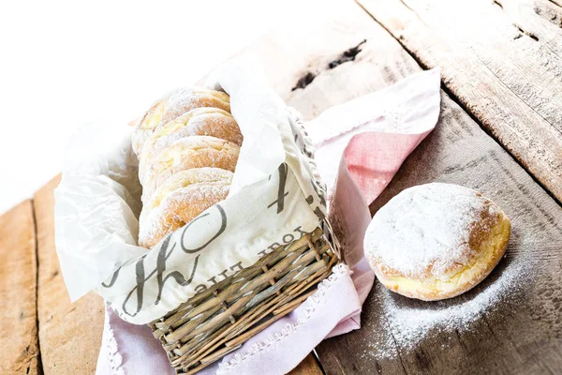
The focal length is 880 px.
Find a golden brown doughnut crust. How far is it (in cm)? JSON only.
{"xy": [421, 242], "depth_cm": 53.4}
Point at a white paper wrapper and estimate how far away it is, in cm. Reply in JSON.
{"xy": [207, 238], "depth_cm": 52.9}
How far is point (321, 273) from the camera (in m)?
0.577
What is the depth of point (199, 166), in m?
0.591
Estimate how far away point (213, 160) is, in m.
0.595
